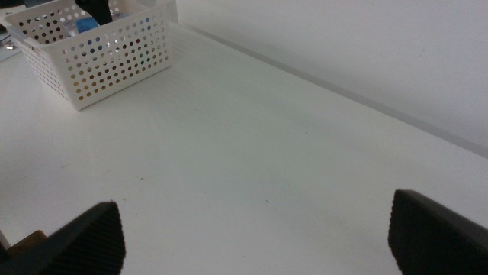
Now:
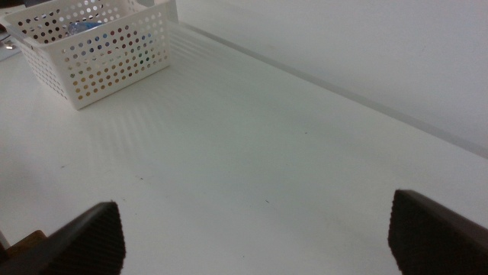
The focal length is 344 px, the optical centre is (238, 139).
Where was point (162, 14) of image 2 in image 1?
[163, 14]
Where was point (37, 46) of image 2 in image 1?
[38, 46]
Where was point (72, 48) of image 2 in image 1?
[72, 49]
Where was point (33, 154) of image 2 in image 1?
[33, 154]
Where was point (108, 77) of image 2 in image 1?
[109, 78]
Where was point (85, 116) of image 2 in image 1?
[86, 116]
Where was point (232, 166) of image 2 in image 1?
[233, 166]
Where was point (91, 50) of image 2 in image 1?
[92, 50]
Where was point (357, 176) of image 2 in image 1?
[358, 176]
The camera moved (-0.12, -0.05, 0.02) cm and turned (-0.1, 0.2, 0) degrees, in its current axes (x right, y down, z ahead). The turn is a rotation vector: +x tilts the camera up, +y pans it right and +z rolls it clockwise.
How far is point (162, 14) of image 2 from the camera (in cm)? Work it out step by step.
In image 1: (163, 14)
Lens distortion: small
Without the rotation = (163, 14) rotated by (0.1, -0.2, 0) degrees = (162, 13)
Disparity in y = 13 - 14 = -1 px, too small to triangulate
Depth by eye ≈ 69.6 cm
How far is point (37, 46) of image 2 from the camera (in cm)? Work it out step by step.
In image 1: (38, 46)
Lens distortion: small
Without the rotation = (38, 46) rotated by (0.1, -0.2, 0) degrees = (36, 45)
Disparity in x = 36 - 37 = -1 px, too small to triangulate
Depth by eye ≈ 55.3 cm
